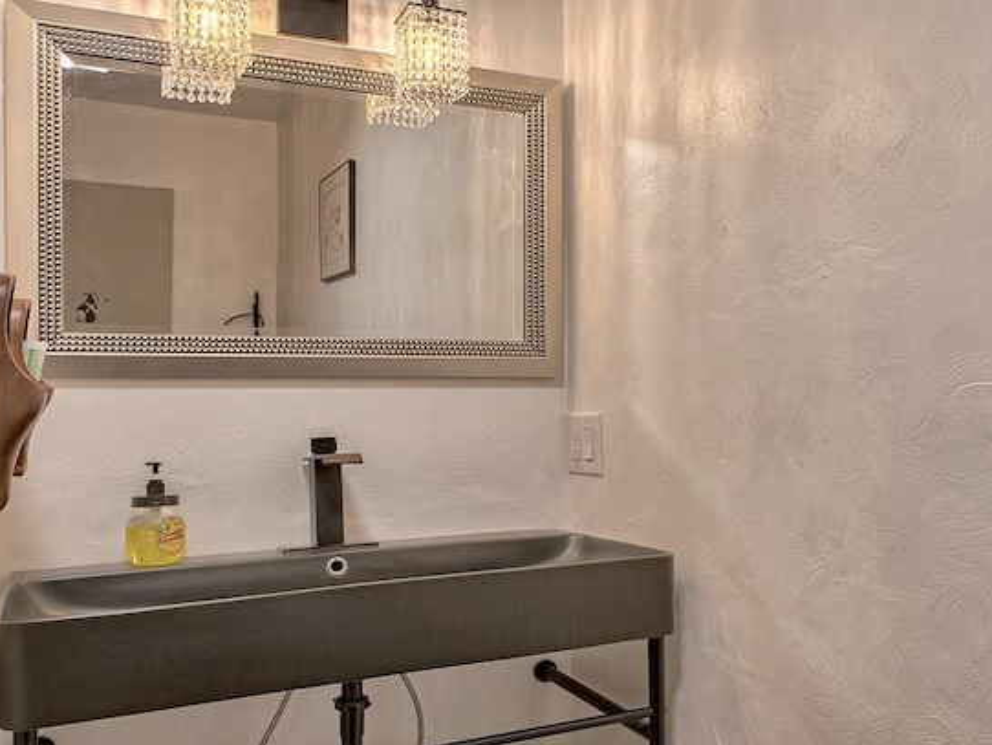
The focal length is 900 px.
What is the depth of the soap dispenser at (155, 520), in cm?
143.6
